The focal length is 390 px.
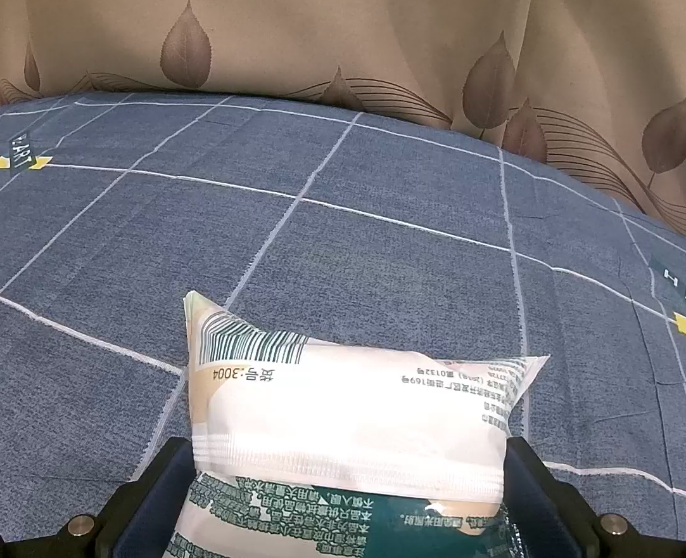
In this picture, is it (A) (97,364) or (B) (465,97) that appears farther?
(B) (465,97)

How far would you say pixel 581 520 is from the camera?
5.7cm

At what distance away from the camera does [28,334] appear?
12.9 cm

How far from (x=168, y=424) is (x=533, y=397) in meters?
0.137

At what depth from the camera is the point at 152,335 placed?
0.455 ft

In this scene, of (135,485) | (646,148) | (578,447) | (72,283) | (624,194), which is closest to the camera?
(135,485)

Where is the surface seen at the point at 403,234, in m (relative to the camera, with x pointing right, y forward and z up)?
(0.032, 0.203, 0.024)

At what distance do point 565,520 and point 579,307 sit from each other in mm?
152

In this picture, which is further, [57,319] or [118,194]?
[118,194]

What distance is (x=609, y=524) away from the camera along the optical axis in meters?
0.054

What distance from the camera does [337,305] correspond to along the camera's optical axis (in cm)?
16.2

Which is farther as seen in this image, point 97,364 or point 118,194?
point 118,194

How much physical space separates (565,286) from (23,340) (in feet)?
0.890

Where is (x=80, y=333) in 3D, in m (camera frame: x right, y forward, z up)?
(-0.109, 0.134, -0.018)

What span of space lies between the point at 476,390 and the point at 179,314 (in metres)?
0.116

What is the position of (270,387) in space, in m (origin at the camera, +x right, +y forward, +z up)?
(-0.017, 0.088, -0.025)

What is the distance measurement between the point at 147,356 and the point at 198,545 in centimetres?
8.0

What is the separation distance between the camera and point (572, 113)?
283 millimetres

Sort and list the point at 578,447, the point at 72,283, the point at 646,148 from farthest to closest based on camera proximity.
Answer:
1. the point at 646,148
2. the point at 72,283
3. the point at 578,447

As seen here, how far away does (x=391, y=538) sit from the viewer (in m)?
0.072

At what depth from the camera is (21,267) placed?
0.519 ft

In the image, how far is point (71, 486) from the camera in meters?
0.090

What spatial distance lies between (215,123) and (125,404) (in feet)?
0.812
